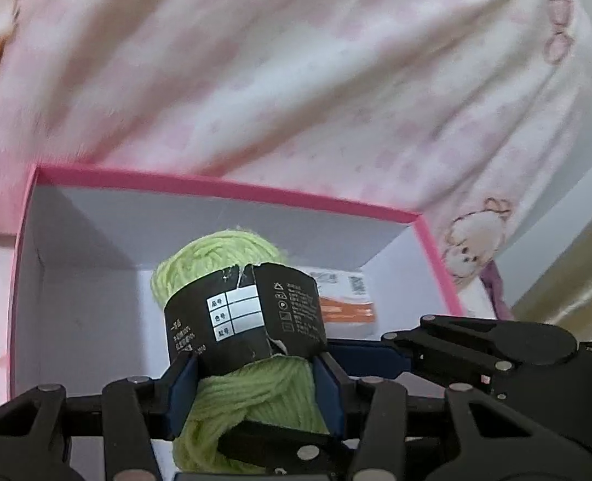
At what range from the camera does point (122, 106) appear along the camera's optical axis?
203 millimetres

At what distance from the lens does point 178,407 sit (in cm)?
10.4

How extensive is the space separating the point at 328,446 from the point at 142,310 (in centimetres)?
20.2

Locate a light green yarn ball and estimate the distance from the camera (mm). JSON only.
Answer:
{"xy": [230, 278], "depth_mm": 147}

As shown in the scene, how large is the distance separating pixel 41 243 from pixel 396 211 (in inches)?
9.97

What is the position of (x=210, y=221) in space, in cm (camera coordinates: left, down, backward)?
(5.5, -1.3, -26.0)

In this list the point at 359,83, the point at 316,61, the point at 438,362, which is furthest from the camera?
the point at 359,83

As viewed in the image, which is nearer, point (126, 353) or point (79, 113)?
point (79, 113)

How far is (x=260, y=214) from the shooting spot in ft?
0.879

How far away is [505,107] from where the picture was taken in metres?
0.303

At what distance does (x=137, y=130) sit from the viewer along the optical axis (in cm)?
21.9

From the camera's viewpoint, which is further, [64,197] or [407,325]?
[407,325]

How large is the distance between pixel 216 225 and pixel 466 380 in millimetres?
181

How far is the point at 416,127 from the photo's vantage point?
0.298m

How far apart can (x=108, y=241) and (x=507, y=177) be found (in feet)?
1.169

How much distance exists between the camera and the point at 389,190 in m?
0.319

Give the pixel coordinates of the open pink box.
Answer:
[25, 256]

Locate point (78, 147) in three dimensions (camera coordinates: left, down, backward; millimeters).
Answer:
(120, -54, -201)

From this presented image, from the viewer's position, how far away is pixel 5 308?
22.4 cm
